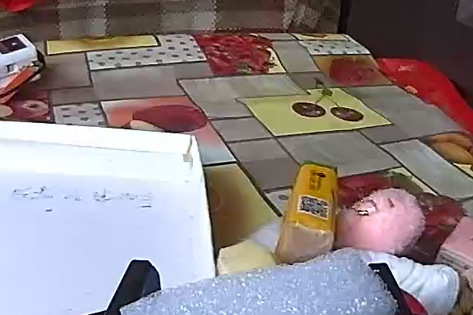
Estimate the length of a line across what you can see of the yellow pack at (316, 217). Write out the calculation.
Physical span ≈ 3.0 cm
Edge pixels: (284, 209), (337, 223)
Apparent span = √((337 − 284)² + (223 − 209)²) = 55 px
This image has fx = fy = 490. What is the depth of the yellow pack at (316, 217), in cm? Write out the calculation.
Distance = focal length × physical span / apparent span = 490 × 3.0 / 55 = 26.7 cm
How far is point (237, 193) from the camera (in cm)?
41.1
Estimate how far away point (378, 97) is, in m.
0.659
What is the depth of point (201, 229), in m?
0.308
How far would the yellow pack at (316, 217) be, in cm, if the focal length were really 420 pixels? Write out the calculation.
Distance = focal length × physical span / apparent span = 420 × 3.0 / 55 = 22.9 cm
